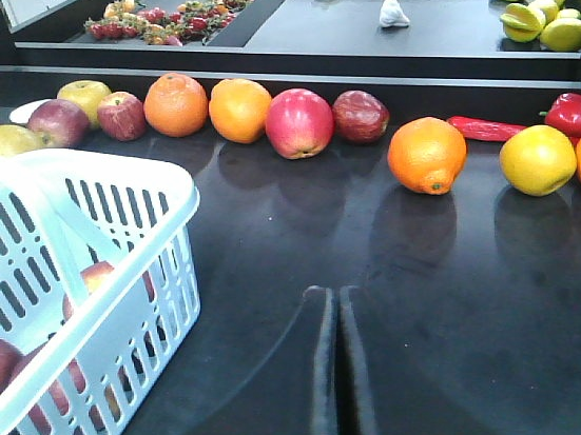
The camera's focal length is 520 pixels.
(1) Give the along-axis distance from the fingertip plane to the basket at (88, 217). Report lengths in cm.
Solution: ~35.2 cm.
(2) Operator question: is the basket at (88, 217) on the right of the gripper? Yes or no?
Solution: No.
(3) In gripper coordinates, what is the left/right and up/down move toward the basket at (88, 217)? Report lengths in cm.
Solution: Left 23.1 cm / down 12.4 cm.
